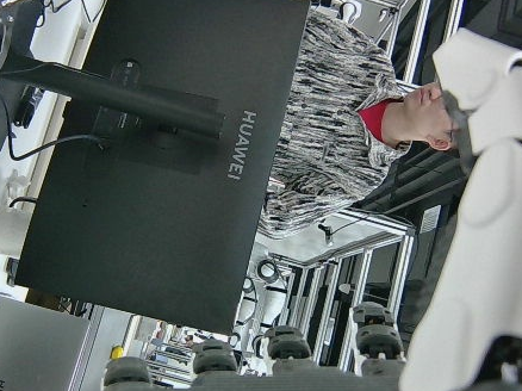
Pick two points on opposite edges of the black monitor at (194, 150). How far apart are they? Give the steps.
Actual size ~ 31.4 cm
Edges: (65, 119), (270, 169)
Size in pixels = sqrt((270 - 65)**2 + (169 - 119)**2) = 211 px
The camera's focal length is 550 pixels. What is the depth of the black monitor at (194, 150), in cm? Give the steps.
Depth = focal length * actual size / size in pixels = 550 * 31.4 / 211 = 81.8 cm
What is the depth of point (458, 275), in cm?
10.3
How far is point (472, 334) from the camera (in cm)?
9.5
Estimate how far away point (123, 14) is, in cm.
86.1
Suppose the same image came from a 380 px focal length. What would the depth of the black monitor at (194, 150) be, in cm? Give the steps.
Depth = focal length * actual size / size in pixels = 380 * 31.4 / 211 = 56.5 cm
